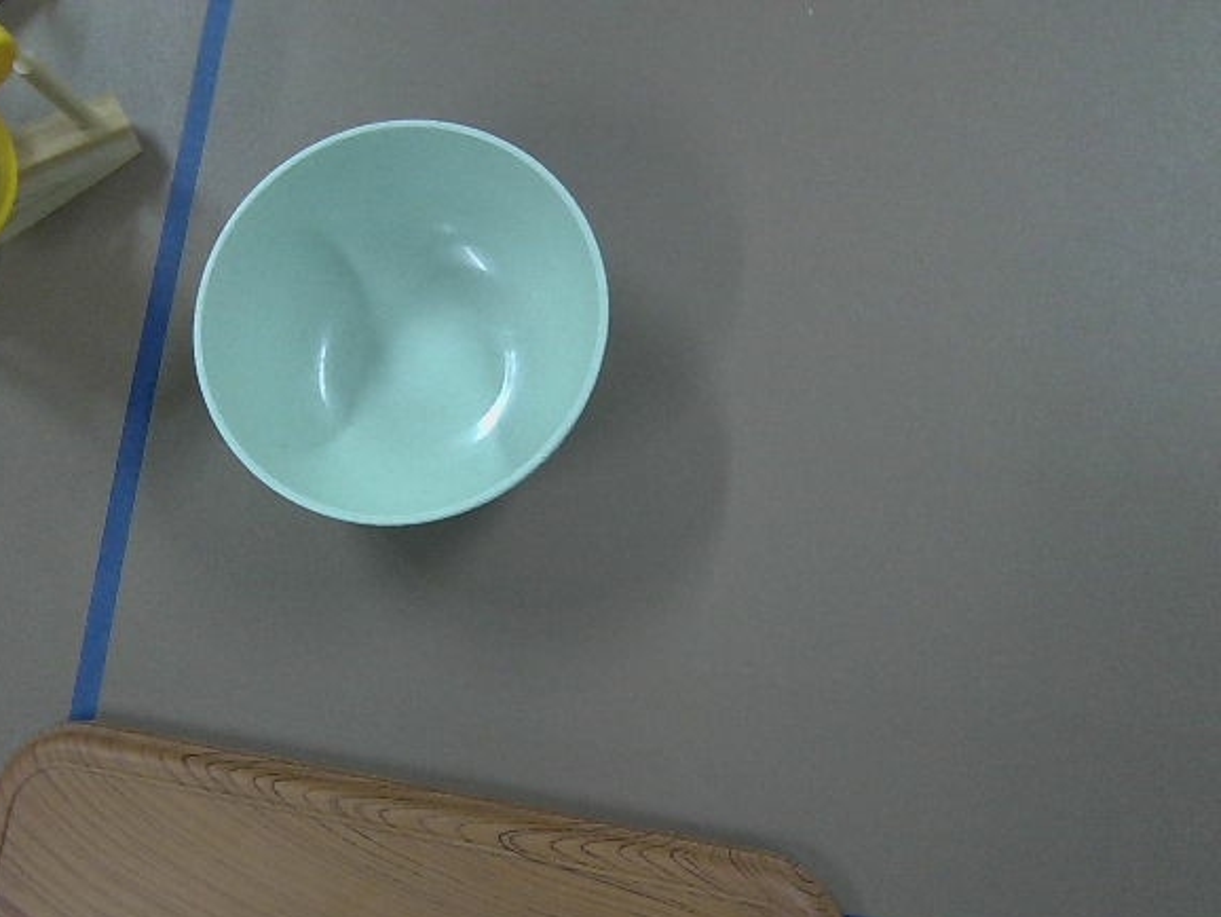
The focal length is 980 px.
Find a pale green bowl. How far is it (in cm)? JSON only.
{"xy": [402, 322], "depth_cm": 36.5}
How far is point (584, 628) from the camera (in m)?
0.346
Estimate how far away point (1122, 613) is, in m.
0.326
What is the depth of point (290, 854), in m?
0.334
